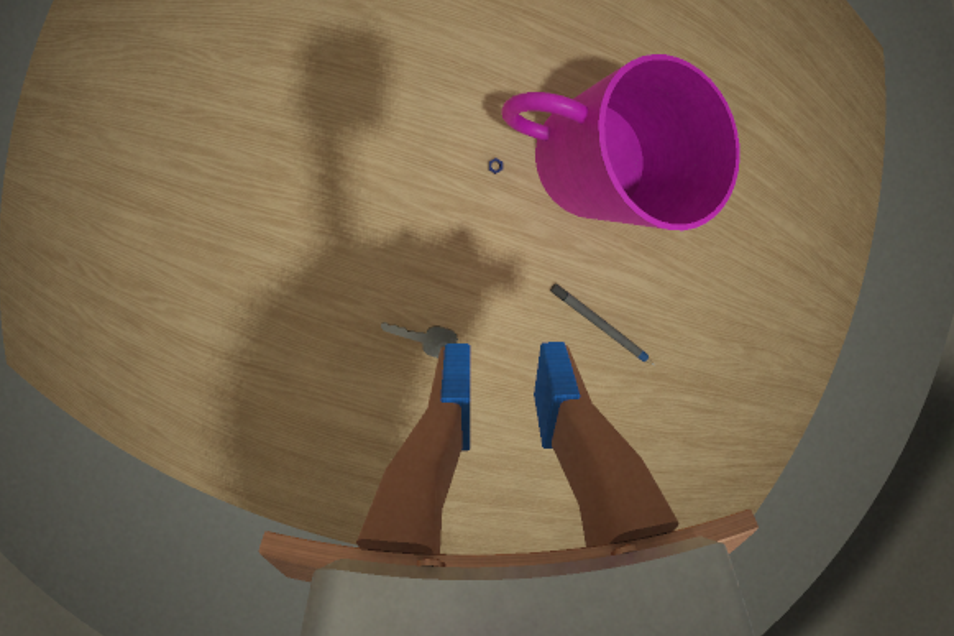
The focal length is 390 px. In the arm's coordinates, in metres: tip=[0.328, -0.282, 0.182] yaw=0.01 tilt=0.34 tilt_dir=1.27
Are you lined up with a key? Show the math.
Key: at (427, 339)
Where the gripper would land: (461, 275)
Offset right in the picture ≈ -0.025 m
Offset up in the picture ≈ -0.046 m
Picture right, in the arm's axes = (cos(yaw), sin(yaw)) = (cos(0.01), sin(0.01)) = (1.000, 0.010)
Picture up, in the arm's axes = (-sin(yaw), cos(yaw)) = (-0.010, 1.000)
Move = offset right × picture right + offset up × picture up = -0.025 × (1.000, 0.010) + (-0.046) × (-0.010, 1.000) = (-0.025, -0.046) m
New position = tip + move = (0.328, -0.282) + (-0.025, -0.046) = (0.303, -0.328) m
Length of the move = √((-0.025)² + (-0.046)²) = 0.052 m
Lined up (within 0.02 m)? 0.052 ≥ 0.02, so no
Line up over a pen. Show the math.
Pen: at (600, 322)
Where the gripper would land: (461, 275)
Offset right in the picture ≈ 0.106 m
Offset up in the picture ≈ -0.038 m
Picture right, in the arm's axes = (cos(yaw), sin(yaw)) = (cos(0.01), sin(0.01)) = (1.000, 0.010)
Picture up, in the arm's axes = (-sin(yaw), cos(yaw)) = (-0.010, 1.000)
Move = offset right × picture right + offset up × picture up = 0.106 × (1.000, 0.010) + (-0.038) × (-0.010, 1.000) = (0.106, -0.037) m
New position = tip + move = (0.328, -0.282) + (0.106, -0.037) = (0.434, -0.319) m
Length of the move = √(0.106² + (-0.037)²) = 0.112 m
Lined up before moving (within 0.02 m)? 0.112 ≥ 0.02, so no
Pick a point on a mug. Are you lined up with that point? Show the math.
Mug: at (647, 145)
Where the gripper would land: (461, 275)
Offset right in the picture ≈ 0.138 m
Offset up in the picture ≈ 0.097 m
Picture right, in the arm's axes = (cos(yaw), sin(yaw)) = (cos(0.01), sin(0.01)) = (1.000, 0.010)
Picture up, in the arm's axes = (-sin(yaw), cos(yaw)) = (-0.010, 1.000)
Move = offset right × picture right + offset up × picture up = 0.138 × (1.000, 0.010) + 0.097 × (-0.010, 1.000) = (0.137, 0.098) m
New position = tip + move = (0.328, -0.282) + (0.137, 0.098) = (0.465, -0.184) m
Length of the move = √(0.137² + 0.098²) = 0.168 m
Lined up (within 0.02 m)? 0.168 ≥ 0.02, so no
